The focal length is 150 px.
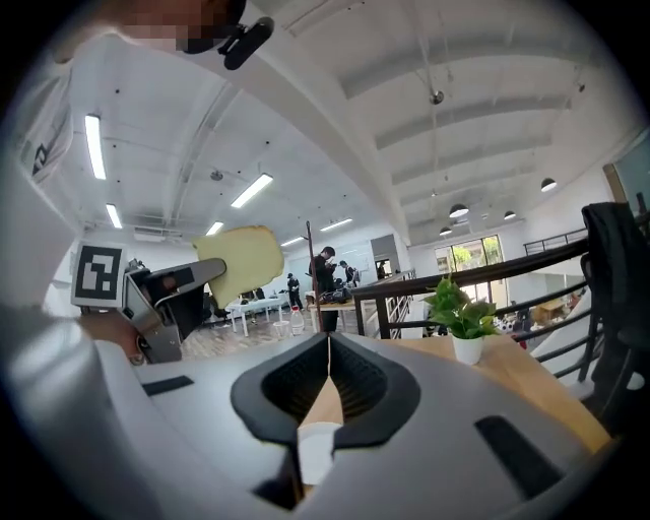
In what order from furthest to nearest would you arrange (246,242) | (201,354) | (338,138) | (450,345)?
(201,354)
(338,138)
(450,345)
(246,242)

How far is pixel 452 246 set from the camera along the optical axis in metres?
5.461

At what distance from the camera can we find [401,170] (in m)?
3.633

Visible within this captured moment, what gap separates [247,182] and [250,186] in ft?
4.062

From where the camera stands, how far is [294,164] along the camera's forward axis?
3.076m

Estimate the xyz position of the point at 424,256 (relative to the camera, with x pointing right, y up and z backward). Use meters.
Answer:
(4.141, 0.078, -5.991)

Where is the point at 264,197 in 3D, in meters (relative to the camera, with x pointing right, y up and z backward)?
(-1.847, 1.771, -4.111)

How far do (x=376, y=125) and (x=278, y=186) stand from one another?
2.737 metres

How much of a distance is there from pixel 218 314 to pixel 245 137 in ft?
17.439

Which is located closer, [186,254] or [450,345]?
[450,345]

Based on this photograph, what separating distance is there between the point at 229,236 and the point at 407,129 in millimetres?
3823

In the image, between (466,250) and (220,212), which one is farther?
(466,250)

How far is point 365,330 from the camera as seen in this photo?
0.923m

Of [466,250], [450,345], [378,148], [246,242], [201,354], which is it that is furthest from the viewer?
[466,250]

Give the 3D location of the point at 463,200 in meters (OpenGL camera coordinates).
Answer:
(5.435, 2.315, -4.744)

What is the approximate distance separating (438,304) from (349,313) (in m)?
3.234

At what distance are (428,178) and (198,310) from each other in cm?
545.0

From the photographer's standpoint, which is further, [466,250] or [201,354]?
[466,250]

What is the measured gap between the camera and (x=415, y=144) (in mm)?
2703

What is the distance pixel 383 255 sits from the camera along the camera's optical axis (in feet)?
18.396

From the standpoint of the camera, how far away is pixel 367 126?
233.0cm

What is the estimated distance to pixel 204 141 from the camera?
1684 millimetres

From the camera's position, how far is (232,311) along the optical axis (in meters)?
3.856
